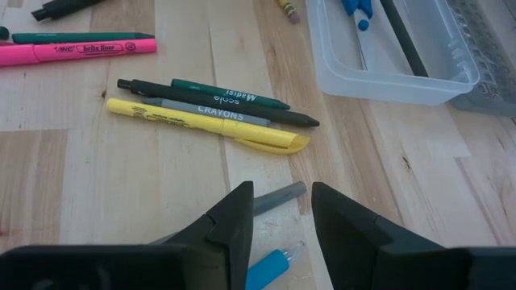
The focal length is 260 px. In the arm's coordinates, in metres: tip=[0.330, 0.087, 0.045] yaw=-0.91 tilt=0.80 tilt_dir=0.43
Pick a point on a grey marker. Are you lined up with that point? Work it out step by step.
Grey marker: pixel (274, 197)
Going straight down, the gripper lands at: (253, 215)
Error right in the image ~ 0.013 m
Error up in the image ~ 0.012 m
Image right, in the arm's axes = (cos(yaw), sin(yaw)) = (cos(-0.91), sin(-0.91)) = (0.614, -0.790)
Image up, in the arm's axes = (-sin(yaw), cos(yaw)) = (0.790, 0.614)
Move = error right * image right + error up * image up = 0.013 * (0.614, -0.790) + 0.012 * (0.790, 0.614) = (0.017, -0.003) m
Target = tip + move = (0.330, 0.087) + (0.017, -0.003) = (0.347, 0.084) m
Length of the move = sqrt(0.017**2 + (-0.003)**2) = 0.017 m
Lined up (within 0.02 m)? 0.017 < 0.02, so yes
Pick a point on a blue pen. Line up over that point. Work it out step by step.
Blue pen: pixel (271, 266)
Going straight down, the gripper lands at: (253, 215)
Error right in the image ~ 0.009 m
Error up in the image ~ -0.029 m
Image right, in the arm's axes = (cos(yaw), sin(yaw)) = (cos(-0.91), sin(-0.91)) = (0.614, -0.790)
Image up, in the arm's axes = (-sin(yaw), cos(yaw)) = (0.790, 0.614)
Move = error right * image right + error up * image up = 0.009 * (0.614, -0.790) + (-0.029) * (0.790, 0.614) = (-0.017, -0.025) m
Target = tip + move = (0.330, 0.087) + (-0.017, -0.025) = (0.313, 0.062) m
Length of the move = sqrt((-0.017)**2 + (-0.025)**2) = 0.030 m
Lined up before the move (within 0.02 m)? 0.030 >= 0.02, so no
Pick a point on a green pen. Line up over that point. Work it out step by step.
Green pen: pixel (198, 87)
Going straight down, the gripper lands at: (253, 215)
Error right in the image ~ -0.042 m
Error up in the image ~ 0.087 m
Image right, in the arm's axes = (cos(yaw), sin(yaw)) = (cos(-0.91), sin(-0.91)) = (0.614, -0.790)
Image up, in the arm's axes = (-sin(yaw), cos(yaw)) = (0.790, 0.614)
Move = error right * image right + error up * image up = -0.042 * (0.614, -0.790) + 0.087 * (0.790, 0.614) = (0.043, 0.087) m
Target = tip + move = (0.330, 0.087) + (0.043, 0.087) = (0.373, 0.174) m
Length of the move = sqrt(0.043**2 + 0.087**2) = 0.097 m
Lined up before the move (within 0.02 m)? 0.097 >= 0.02, so no
